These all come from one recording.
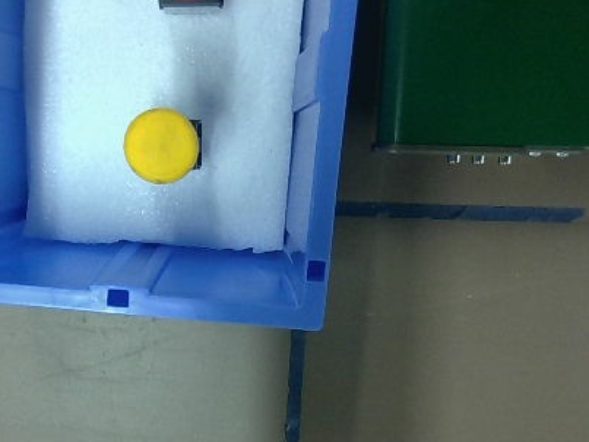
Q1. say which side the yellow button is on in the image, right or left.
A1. left

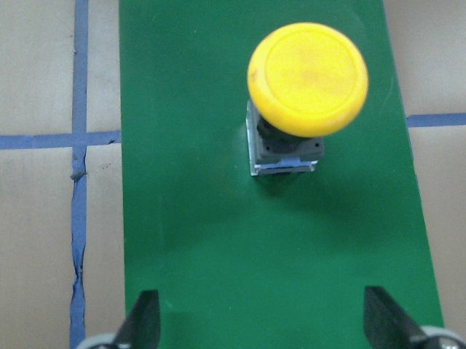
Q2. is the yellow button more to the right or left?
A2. right

